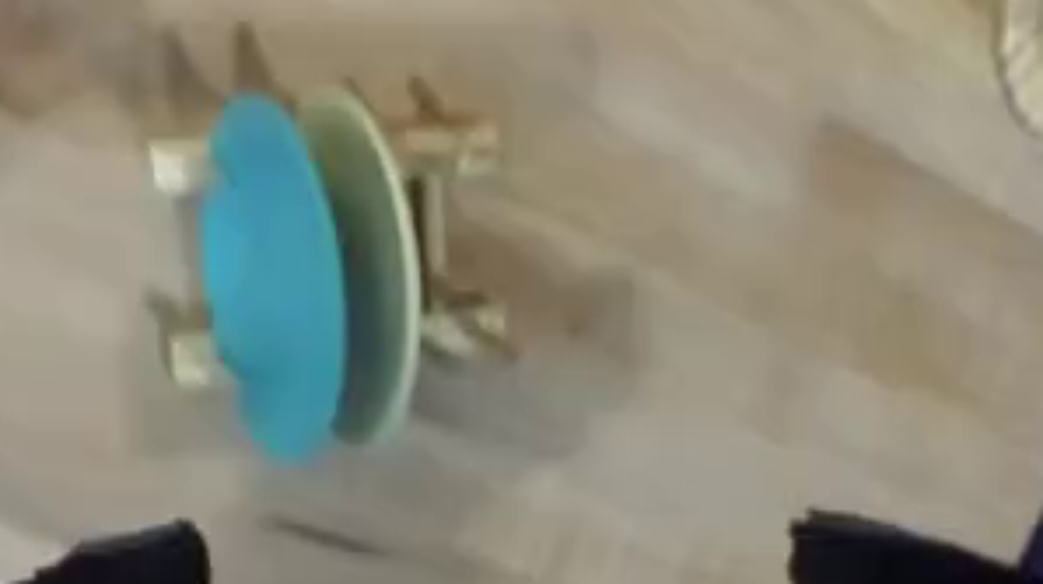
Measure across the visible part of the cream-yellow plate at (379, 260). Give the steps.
Physical size ≈ 10.2 cm
Edge pixels: (350, 93), (388, 433)
Size in pixels = √((388 - 350)² + (433 - 93)²) = 342 px
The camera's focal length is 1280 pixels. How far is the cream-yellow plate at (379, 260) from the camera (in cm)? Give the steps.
Distance from the camera = focal length · physical size / size in pixels = 1280 · 10.2 / 342 = 38.2 cm
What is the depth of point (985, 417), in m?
0.604
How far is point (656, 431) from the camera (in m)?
0.545
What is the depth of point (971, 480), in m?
0.612
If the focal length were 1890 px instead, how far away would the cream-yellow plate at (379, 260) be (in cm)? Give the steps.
Distance from the camera = focal length · physical size / size in pixels = 1890 · 10.2 / 342 = 56.4 cm
